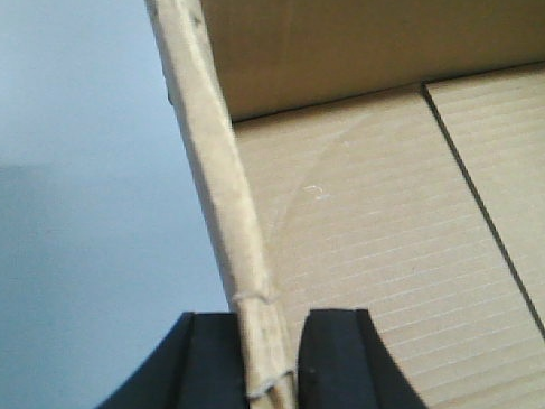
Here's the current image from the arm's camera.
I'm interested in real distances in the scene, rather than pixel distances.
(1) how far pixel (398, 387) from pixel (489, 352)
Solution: 236 mm
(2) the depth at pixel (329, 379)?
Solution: 83 mm
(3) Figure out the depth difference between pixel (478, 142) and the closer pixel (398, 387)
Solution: 262 mm
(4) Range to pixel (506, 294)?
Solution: 306 mm
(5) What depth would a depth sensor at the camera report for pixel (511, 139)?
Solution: 347 mm
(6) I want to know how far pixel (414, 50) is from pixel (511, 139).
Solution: 87 mm
